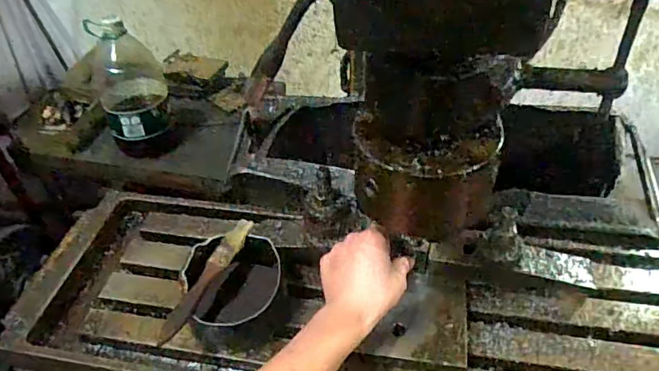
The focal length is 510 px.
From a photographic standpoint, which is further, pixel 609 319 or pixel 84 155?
pixel 84 155

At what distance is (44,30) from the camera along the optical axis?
1.974 m

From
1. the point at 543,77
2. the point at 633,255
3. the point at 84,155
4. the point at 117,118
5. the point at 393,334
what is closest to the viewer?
the point at 543,77

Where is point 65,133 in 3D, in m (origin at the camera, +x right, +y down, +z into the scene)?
(-0.800, -0.158, 1.547)

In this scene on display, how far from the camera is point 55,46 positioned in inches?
78.93

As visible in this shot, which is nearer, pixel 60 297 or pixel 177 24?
pixel 60 297

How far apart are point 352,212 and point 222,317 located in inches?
6.72

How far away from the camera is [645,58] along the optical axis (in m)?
1.526

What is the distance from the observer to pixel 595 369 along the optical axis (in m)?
0.488

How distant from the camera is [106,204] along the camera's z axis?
67.2cm

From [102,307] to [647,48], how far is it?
1.600 m

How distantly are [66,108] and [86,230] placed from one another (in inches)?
42.58

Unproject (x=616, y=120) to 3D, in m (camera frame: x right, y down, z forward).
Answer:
(0.384, -0.087, 0.695)

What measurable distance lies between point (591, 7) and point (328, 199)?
1294mm

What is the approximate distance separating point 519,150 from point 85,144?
52.44 inches

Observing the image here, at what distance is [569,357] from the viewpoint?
0.494 meters

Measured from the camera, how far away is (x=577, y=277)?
20.01 inches

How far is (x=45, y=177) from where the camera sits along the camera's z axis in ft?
5.134

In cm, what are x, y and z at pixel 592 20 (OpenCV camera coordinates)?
(75.3, -47.2, 148.2)

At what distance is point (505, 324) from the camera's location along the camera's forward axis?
519mm

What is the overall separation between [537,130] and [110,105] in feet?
3.509

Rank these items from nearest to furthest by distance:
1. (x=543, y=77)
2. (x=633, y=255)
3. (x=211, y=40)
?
(x=543, y=77), (x=633, y=255), (x=211, y=40)

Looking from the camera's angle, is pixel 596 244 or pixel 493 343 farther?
pixel 596 244
